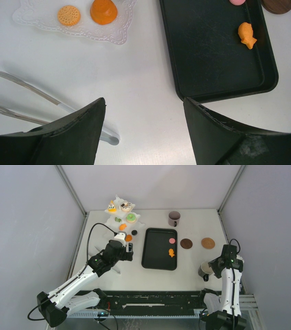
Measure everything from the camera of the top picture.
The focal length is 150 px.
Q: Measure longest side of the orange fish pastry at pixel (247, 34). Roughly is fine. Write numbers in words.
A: sixty-five millimetres
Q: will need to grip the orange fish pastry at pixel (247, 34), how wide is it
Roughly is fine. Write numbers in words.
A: thirty-two millimetres
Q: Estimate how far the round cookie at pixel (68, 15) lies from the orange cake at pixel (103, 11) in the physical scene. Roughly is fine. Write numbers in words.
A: eighty millimetres
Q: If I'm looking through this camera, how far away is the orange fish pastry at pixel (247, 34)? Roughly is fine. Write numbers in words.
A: three hundred forty-six millimetres
